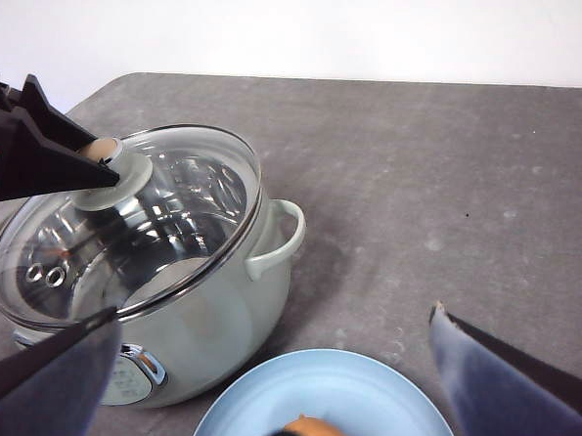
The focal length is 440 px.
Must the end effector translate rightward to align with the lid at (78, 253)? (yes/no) no
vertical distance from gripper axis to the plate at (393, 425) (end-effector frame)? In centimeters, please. Move 19 cm down.
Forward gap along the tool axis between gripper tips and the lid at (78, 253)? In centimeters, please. Roughly 29 cm ahead of the tips.
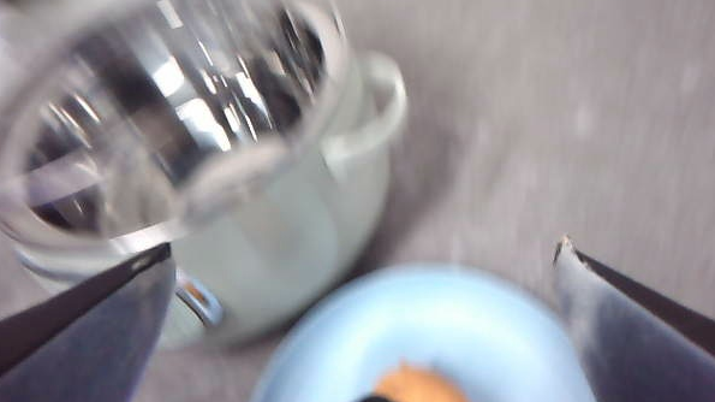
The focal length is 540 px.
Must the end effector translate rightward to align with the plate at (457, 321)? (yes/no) yes
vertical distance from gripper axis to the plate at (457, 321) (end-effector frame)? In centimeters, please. Move 15 cm down.
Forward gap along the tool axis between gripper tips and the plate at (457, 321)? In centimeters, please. Roughly 16 cm ahead of the tips.
